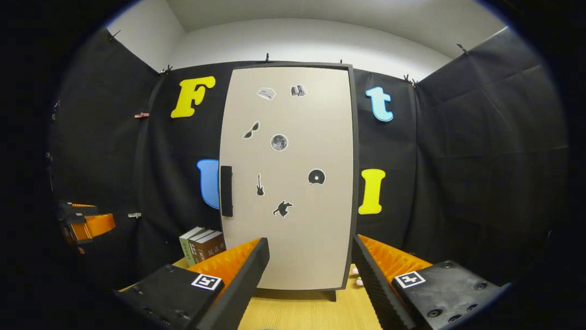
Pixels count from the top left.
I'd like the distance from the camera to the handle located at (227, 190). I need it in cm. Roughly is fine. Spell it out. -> forty-five centimetres
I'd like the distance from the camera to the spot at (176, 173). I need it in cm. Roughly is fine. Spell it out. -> eighty-seven centimetres
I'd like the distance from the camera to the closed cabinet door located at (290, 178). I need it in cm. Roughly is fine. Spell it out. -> forty-six centimetres
